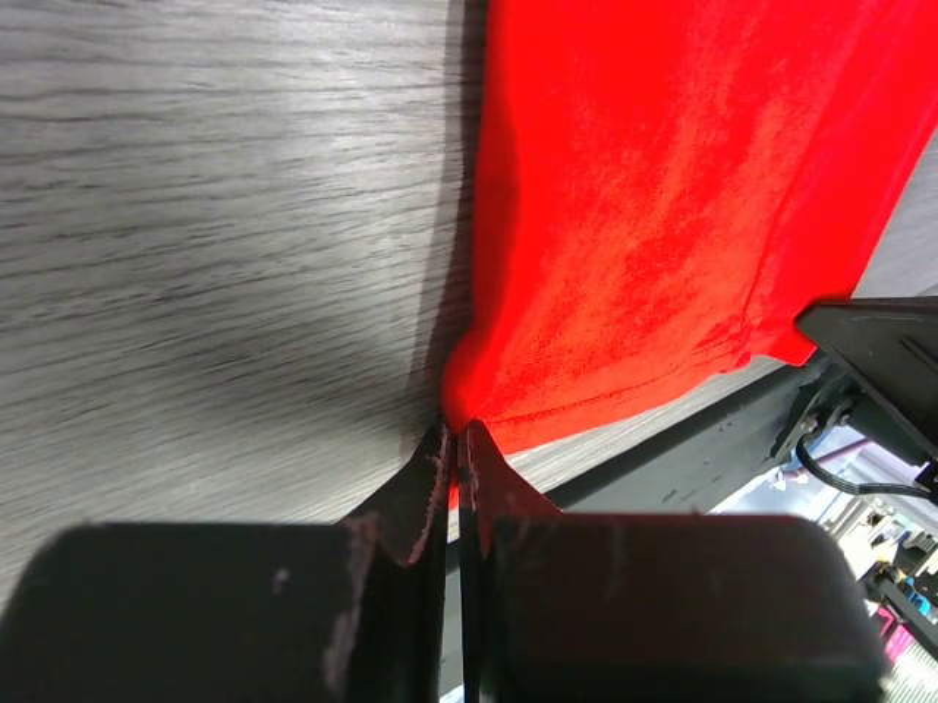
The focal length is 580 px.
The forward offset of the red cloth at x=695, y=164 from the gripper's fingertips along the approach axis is 4.9 centimetres.
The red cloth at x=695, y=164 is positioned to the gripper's right.
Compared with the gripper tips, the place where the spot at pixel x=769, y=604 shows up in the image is lower.
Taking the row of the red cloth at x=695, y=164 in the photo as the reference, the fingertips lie below it.
